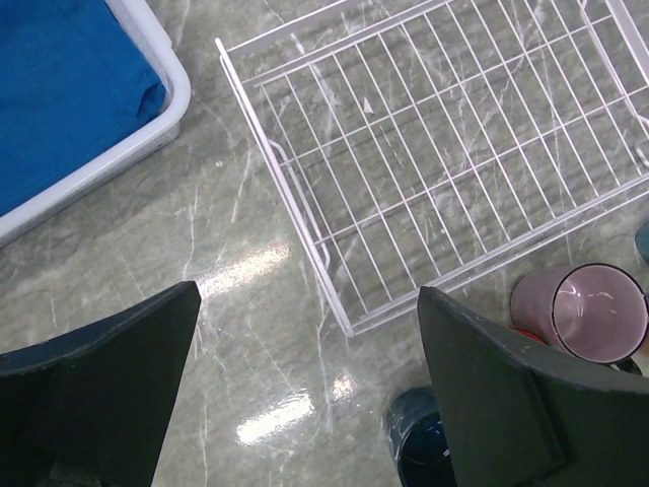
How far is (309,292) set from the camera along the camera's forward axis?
42.8 cm

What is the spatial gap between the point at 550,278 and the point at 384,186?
0.616 ft

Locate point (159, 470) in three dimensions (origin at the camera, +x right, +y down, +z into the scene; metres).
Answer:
(-0.170, 0.234, 0.410)

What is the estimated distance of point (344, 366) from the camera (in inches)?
16.64

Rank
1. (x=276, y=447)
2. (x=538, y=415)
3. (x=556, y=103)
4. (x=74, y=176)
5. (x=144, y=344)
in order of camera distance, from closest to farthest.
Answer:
(x=538, y=415), (x=144, y=344), (x=74, y=176), (x=276, y=447), (x=556, y=103)

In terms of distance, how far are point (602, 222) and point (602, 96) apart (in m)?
0.147

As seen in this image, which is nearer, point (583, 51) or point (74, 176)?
point (74, 176)

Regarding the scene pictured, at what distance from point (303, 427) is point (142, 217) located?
0.931ft

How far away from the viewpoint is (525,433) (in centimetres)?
7.0

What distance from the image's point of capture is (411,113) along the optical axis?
1.467 ft

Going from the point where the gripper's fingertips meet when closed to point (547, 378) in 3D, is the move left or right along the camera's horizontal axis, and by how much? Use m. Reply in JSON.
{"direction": "right", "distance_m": 0.043}

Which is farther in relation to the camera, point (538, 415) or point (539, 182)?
point (539, 182)

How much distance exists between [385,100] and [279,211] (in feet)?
0.570

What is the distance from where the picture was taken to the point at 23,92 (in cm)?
39.6

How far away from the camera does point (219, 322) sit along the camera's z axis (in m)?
0.423

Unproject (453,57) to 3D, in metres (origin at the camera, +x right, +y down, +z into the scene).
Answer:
(0.151, -0.217, 0.454)

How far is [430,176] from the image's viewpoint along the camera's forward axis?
442mm

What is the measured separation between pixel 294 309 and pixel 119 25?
340 mm

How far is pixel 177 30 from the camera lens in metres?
0.448

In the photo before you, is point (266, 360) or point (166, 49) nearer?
point (166, 49)

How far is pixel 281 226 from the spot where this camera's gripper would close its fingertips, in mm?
289

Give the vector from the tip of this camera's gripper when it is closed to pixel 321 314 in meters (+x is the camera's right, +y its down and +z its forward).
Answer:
(0.005, 0.055, 0.277)

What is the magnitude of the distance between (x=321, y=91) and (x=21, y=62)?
30.6cm

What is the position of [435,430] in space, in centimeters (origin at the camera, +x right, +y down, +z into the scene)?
(11.5, 18.8, 40.3)

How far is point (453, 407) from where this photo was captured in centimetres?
10.9

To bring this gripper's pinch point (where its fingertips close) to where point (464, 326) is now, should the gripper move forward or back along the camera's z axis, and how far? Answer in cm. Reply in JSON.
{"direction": "back", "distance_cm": 4.8}

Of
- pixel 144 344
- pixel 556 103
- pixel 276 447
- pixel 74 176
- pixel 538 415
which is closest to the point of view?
pixel 538 415
